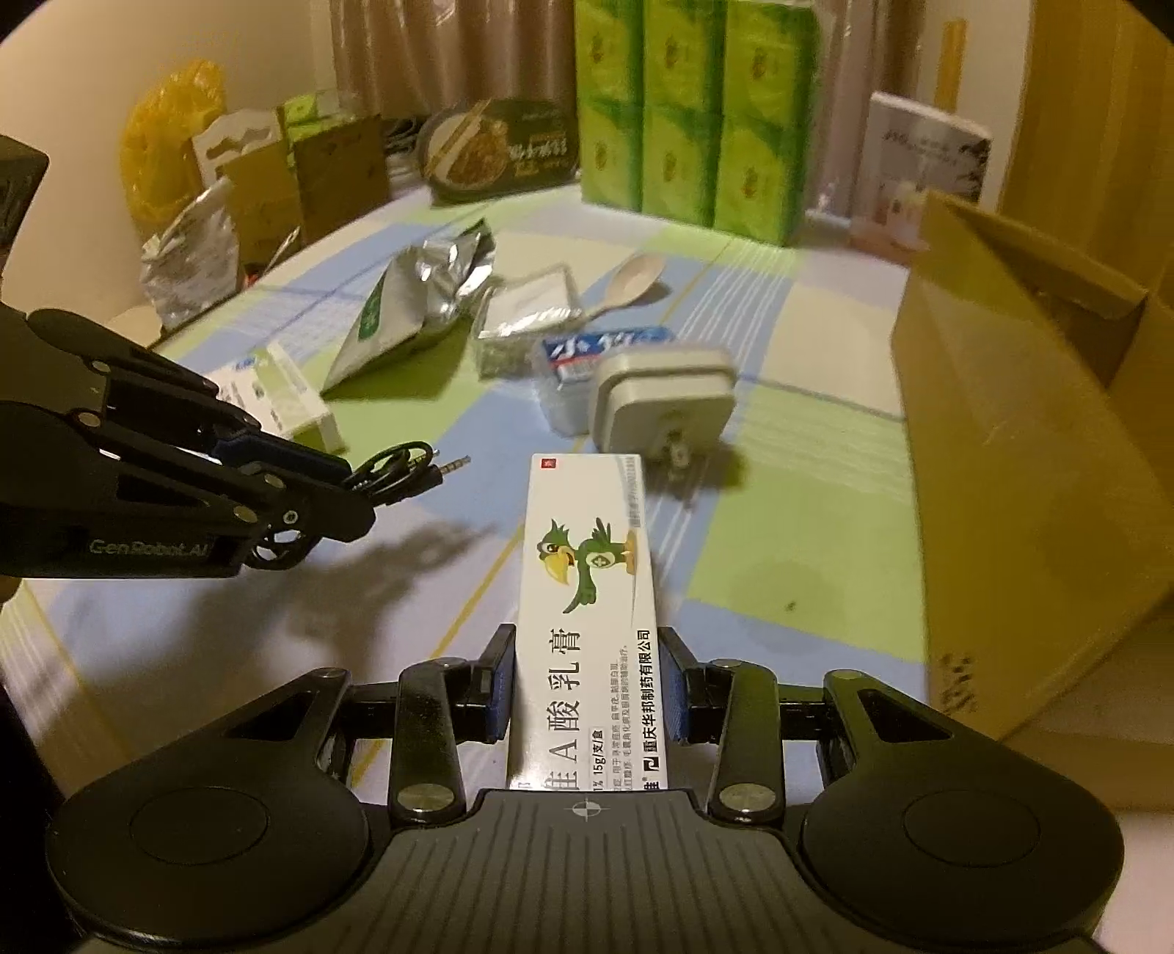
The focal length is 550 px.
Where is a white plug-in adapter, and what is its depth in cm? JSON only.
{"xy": [662, 402], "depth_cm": 22.5}
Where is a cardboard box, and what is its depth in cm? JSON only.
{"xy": [588, 723], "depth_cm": 11.8}
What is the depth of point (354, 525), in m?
0.184
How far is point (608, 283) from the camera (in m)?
0.415
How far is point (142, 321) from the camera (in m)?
1.023
